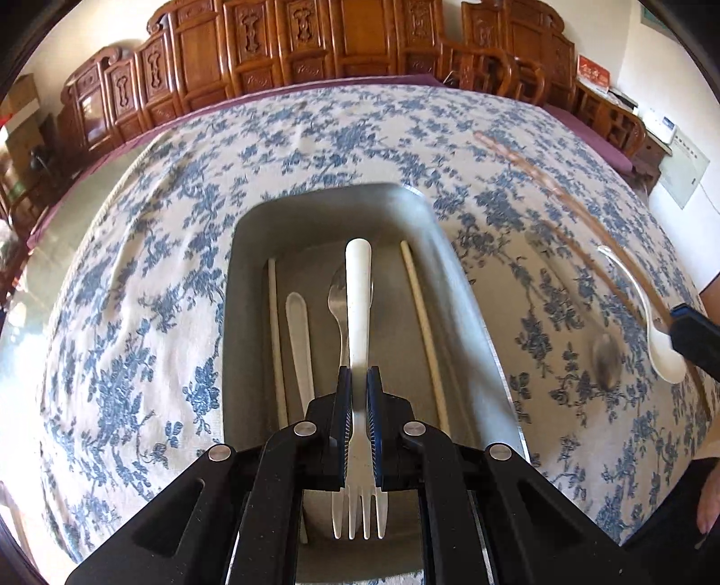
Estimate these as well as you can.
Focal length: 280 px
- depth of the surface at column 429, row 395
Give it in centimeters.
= 15.5
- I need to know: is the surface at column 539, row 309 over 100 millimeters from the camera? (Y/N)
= Y
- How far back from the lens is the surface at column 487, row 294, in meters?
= 0.189
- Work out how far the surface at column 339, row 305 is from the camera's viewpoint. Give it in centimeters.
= 16.5
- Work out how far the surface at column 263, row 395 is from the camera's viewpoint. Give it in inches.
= 5.7
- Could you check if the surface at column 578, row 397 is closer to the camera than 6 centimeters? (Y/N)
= N
